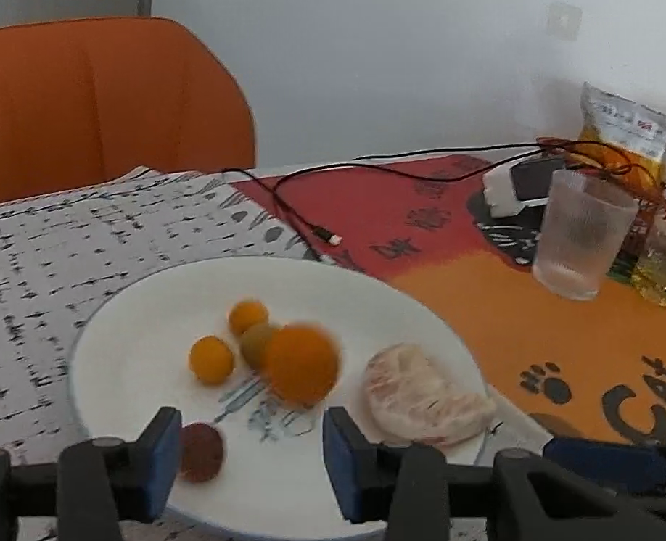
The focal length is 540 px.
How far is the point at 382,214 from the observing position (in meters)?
0.564

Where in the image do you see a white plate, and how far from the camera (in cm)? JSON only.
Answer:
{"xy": [144, 330], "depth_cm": 28.2}

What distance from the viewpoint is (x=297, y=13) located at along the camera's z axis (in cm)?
110.1

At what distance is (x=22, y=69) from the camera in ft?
1.999

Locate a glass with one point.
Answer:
(584, 236)

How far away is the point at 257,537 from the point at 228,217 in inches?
13.22

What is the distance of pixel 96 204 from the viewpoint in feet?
1.521

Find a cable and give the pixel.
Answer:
[297,212]

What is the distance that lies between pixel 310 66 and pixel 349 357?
94.4 centimetres

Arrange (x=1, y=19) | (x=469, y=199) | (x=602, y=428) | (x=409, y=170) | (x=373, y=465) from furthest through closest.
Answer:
(x=1, y=19)
(x=409, y=170)
(x=469, y=199)
(x=602, y=428)
(x=373, y=465)

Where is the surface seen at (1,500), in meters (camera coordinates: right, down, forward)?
(-0.053, 0.038, 0.070)

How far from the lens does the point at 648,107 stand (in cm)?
64.3

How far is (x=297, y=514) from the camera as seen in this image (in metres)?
0.216

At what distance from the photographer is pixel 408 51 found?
36.54 inches

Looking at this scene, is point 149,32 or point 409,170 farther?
point 149,32

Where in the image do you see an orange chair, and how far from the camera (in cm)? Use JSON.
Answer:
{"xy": [101, 104], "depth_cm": 73.1}

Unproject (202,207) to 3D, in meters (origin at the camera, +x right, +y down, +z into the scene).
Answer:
(-0.117, -0.057, 0.475)

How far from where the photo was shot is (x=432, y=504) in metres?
0.079

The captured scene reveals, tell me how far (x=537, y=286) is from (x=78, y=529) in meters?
0.476

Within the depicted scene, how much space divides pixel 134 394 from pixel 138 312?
53 millimetres
